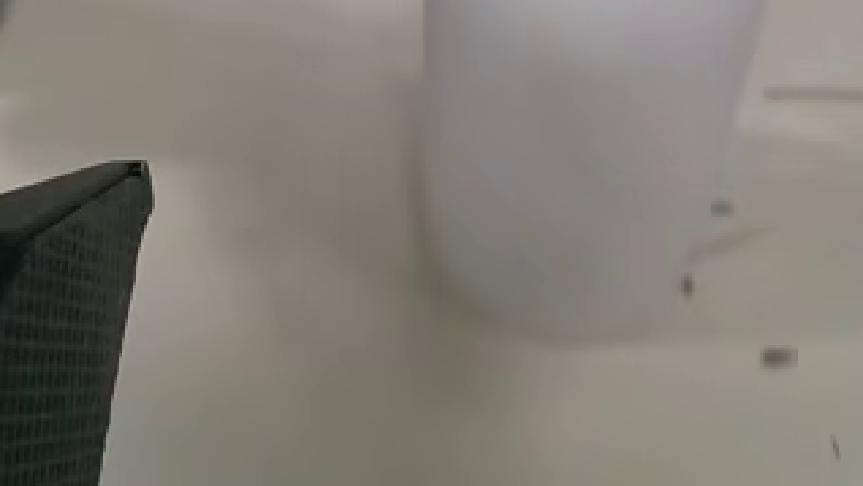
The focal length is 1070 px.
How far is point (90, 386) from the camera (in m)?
0.086
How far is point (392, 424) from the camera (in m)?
0.255
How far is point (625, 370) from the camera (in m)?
0.267
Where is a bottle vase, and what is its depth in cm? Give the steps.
Pixel: (592, 99)
Edge pixels: (425, 18), (758, 41)
Size in pixels = √((758 - 425)² + (41 - 18)²) = 334 px
True size ≈ 7.5 cm
Depth = focal length × true size / size in pixels = 1070 × 7.5 / 334 = 24.0 cm
